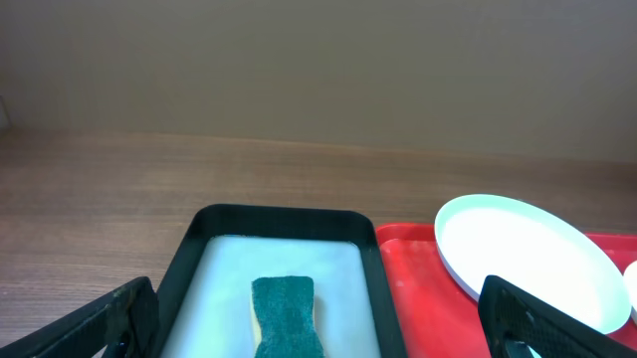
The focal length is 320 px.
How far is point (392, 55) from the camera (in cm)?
54.8
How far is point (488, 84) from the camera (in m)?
0.578
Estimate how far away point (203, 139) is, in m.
0.588
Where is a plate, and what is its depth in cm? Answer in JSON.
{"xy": [503, 239], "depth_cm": 38.2}
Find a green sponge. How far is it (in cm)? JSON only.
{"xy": [282, 293], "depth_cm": 26.3}
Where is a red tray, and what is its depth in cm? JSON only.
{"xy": [436, 309], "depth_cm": 29.8}
